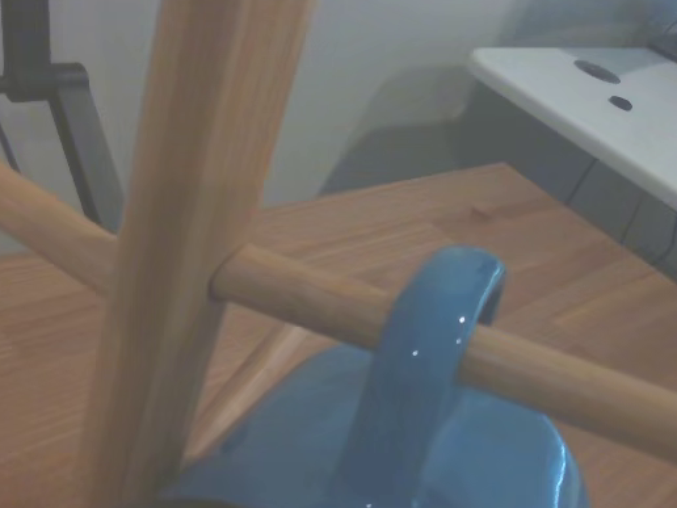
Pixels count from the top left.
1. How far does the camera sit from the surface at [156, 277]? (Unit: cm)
11.5cm
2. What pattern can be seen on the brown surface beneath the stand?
Wood grain in strips
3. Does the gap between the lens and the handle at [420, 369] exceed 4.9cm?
yep
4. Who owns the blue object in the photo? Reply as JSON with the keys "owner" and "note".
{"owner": null, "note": "The photo doesn't show who owns it."}
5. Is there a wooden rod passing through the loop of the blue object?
Yes, a wooden rod passes through the loop.
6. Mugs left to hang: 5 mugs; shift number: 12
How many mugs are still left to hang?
5 mugs
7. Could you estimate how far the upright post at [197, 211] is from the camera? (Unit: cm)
10.9cm
